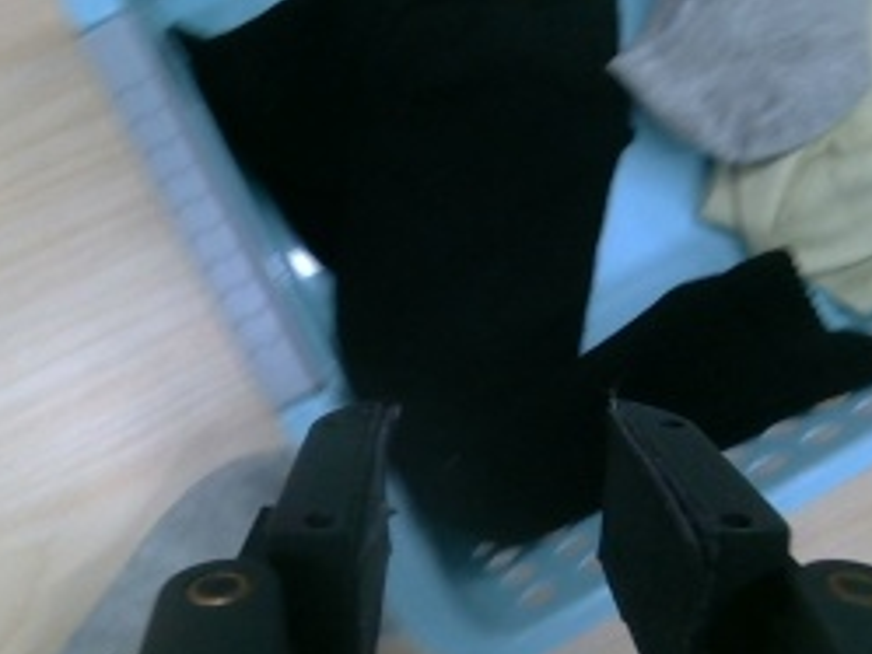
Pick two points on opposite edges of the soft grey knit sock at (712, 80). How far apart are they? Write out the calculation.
Physical size ~ 7.5 cm
Edge pixels: (621, 80), (870, 80)
Size in the image = 870 - 621 = 249 px
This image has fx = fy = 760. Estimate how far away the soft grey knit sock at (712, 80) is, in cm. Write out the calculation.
Distance from the camera = focal length * physical size / size in the image = 760 * 7.5 / 249 = 22.9 cm
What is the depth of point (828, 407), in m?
0.185
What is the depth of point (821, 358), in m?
0.196
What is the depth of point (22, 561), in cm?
21.7
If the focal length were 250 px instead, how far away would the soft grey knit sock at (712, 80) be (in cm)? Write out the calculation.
Distance from the camera = focal length * physical size / size in the image = 250 * 7.5 / 249 = 7.5 cm
